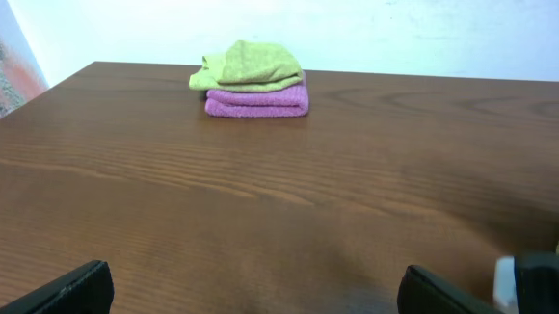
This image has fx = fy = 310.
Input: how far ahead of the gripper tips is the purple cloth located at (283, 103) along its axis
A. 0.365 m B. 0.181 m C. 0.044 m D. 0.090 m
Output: A. 0.365 m
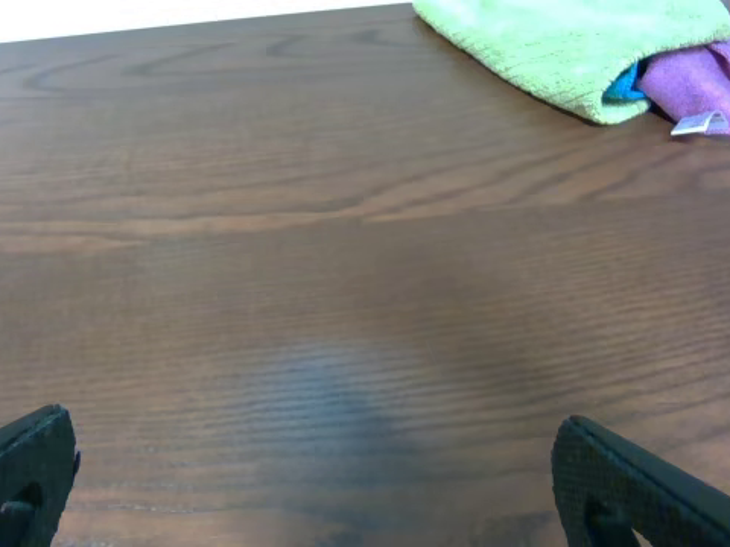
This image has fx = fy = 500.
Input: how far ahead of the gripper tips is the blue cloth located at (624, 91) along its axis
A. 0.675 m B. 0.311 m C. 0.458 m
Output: B. 0.311 m
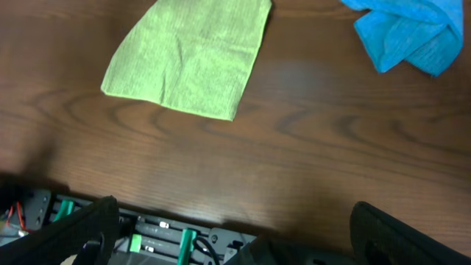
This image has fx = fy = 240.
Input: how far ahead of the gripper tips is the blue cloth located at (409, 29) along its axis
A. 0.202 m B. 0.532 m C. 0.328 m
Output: C. 0.328 m
